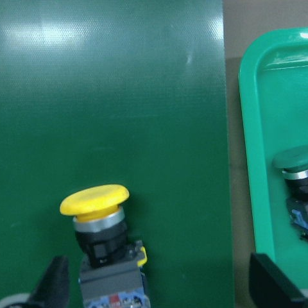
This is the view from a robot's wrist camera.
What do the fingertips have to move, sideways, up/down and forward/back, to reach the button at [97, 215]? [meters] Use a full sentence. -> To touch the button at [97, 215], the robot must shift its gripper 0.032 m left, 0.027 m up and 0.000 m forward.
